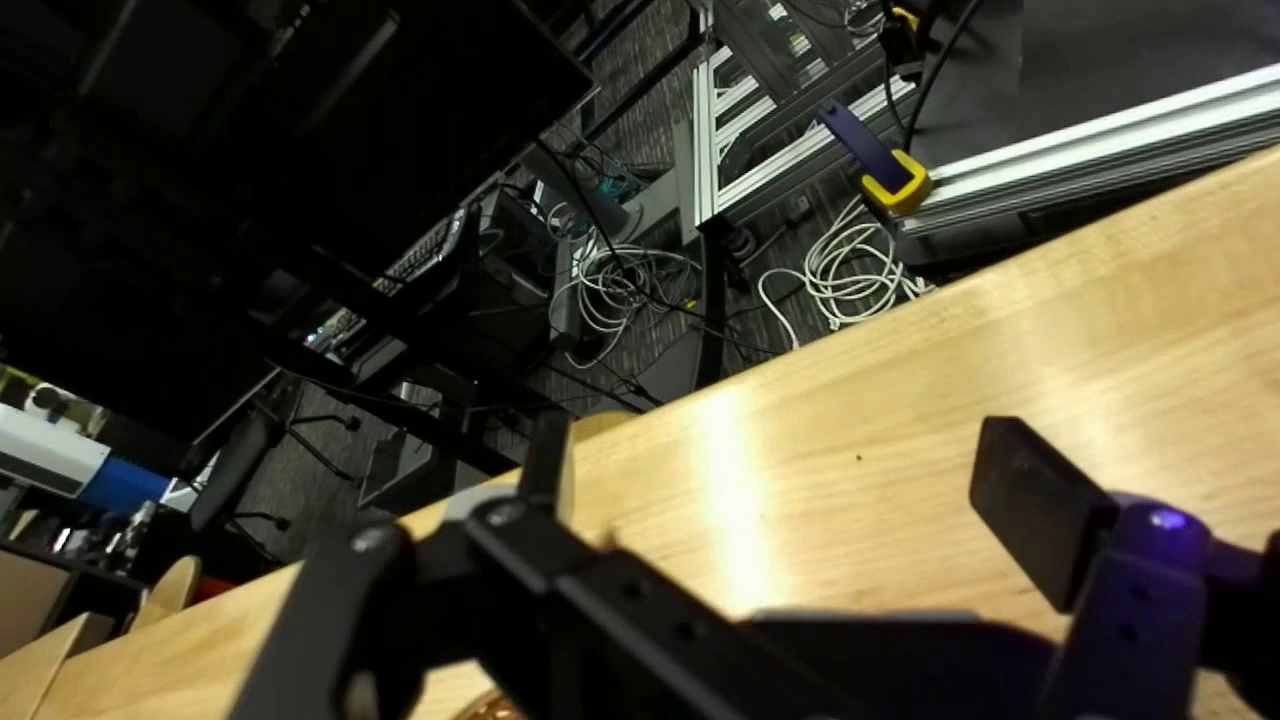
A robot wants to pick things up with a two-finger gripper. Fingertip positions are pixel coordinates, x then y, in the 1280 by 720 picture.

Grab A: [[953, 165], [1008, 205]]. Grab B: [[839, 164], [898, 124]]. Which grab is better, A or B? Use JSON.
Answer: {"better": "B", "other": "finger_hits_object"}

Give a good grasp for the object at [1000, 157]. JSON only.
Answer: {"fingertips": [[876, 253], [983, 130]]}

